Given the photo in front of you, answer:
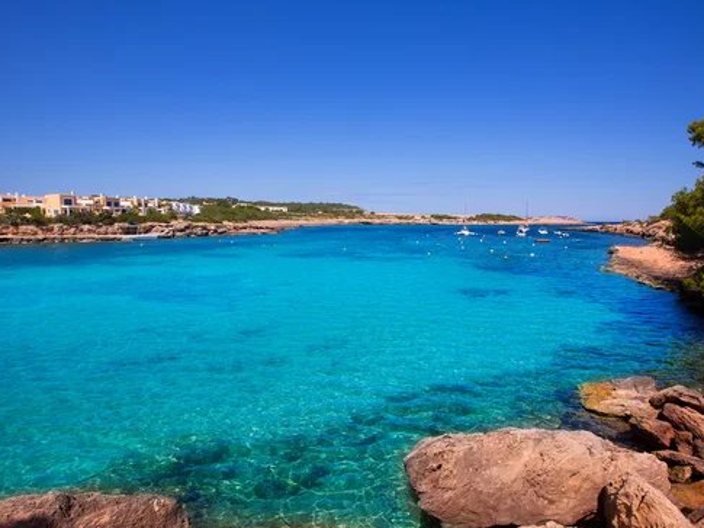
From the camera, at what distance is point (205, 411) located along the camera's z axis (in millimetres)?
13447

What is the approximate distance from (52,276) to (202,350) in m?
32.6

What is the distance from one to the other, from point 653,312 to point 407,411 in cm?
2051

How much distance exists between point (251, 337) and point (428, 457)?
47.2 feet

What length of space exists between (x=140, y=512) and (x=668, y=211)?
33.4 metres

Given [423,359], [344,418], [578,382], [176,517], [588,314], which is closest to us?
[176,517]

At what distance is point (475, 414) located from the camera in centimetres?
1309

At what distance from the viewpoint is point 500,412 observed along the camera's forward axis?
43.1 feet

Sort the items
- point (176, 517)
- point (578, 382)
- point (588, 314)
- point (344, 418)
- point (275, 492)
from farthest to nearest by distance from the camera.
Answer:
point (588, 314) → point (578, 382) → point (344, 418) → point (275, 492) → point (176, 517)

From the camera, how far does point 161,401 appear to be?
1419 cm

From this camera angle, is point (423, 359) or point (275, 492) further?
point (423, 359)

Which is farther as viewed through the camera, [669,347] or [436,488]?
[669,347]

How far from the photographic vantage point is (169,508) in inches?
300

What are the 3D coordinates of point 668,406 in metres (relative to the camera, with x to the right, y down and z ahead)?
(7.94, 3.60, 11.53)

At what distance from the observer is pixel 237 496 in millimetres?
9176

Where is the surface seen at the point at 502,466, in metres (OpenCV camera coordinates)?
(2.79, 3.76, 8.43)

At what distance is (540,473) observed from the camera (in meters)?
8.20

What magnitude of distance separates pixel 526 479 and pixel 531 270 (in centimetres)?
4383

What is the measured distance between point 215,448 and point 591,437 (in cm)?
857

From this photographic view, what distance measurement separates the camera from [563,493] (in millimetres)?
7998

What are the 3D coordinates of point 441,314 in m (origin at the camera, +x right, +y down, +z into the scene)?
(5.35, 3.01, 27.10)

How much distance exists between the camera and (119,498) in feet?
25.2

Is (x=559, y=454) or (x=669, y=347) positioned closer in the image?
(x=559, y=454)
